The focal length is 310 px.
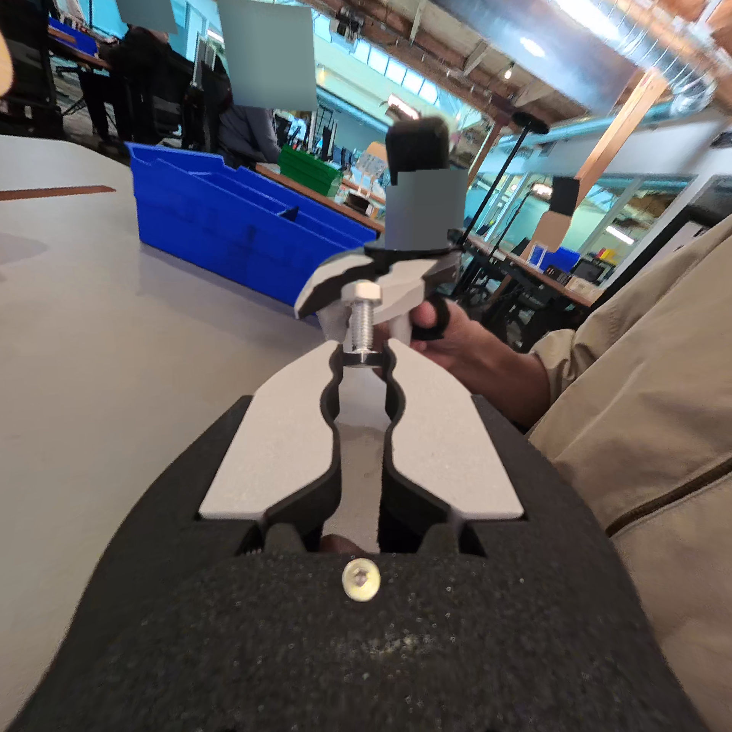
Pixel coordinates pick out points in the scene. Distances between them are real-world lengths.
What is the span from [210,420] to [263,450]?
0.548 ft

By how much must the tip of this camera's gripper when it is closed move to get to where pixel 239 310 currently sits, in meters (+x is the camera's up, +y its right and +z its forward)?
(0.054, -0.143, 0.207)

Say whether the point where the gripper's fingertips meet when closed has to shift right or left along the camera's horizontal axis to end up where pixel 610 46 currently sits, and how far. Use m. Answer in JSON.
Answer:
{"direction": "right", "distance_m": 2.138}

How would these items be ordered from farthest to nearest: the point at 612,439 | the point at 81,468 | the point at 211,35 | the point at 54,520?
1. the point at 211,35
2. the point at 612,439
3. the point at 81,468
4. the point at 54,520

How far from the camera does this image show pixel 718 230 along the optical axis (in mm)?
300

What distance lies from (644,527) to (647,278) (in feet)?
0.873

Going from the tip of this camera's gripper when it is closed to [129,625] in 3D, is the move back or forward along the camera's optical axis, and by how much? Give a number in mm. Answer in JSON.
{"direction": "back", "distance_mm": 96}

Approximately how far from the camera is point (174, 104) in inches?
110.59

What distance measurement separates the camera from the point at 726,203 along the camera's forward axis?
327.0 cm

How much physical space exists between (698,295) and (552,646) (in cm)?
36.2

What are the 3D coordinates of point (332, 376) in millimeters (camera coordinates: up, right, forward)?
(-3, -11, 102)

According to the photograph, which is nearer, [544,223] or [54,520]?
[54,520]

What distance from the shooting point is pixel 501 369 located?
0.356 meters

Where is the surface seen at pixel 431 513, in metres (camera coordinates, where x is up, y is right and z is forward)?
(-0.032, 0.014, 0.066)

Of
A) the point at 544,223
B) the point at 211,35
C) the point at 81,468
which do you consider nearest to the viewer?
the point at 81,468

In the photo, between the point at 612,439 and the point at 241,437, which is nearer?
the point at 241,437

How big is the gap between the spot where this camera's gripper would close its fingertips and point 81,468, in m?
0.163

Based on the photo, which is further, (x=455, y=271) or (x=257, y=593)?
(x=455, y=271)

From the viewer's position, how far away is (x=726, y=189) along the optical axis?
3.224m

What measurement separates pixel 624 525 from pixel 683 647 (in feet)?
0.243

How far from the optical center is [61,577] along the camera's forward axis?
0.420 ft

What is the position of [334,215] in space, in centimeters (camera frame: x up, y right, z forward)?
(25.8, -5.3, 52.7)

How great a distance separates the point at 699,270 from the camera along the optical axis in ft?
0.924

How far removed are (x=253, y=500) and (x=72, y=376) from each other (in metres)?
0.218

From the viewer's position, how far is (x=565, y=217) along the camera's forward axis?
6.855 ft

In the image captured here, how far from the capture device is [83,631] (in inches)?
1.84

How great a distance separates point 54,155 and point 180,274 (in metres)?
0.377
